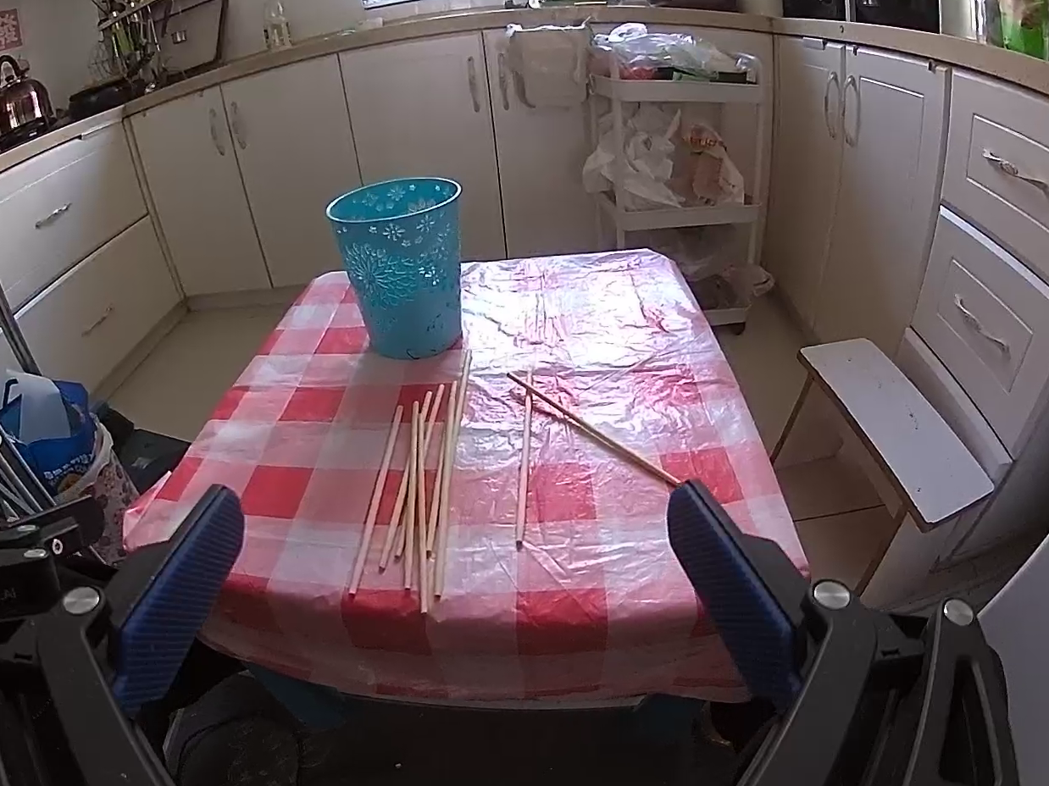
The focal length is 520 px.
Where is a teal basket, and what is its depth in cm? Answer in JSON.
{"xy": [398, 234], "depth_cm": 45.5}
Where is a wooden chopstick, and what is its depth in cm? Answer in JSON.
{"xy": [369, 520], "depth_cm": 36.0}
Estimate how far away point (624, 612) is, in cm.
27.1
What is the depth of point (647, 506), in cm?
33.9
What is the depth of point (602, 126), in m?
1.090
